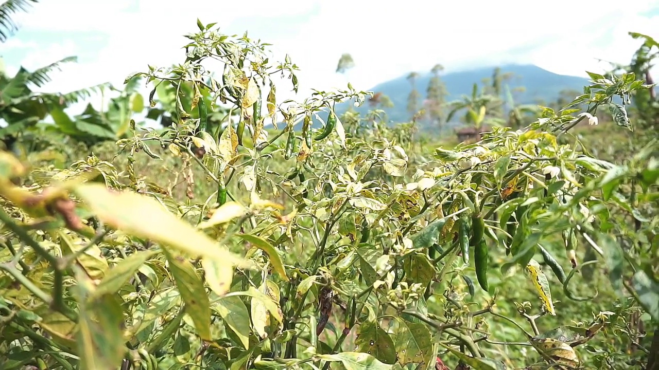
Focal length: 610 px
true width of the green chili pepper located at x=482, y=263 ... 2.0 cm
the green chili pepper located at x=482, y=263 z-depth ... 84.2 cm
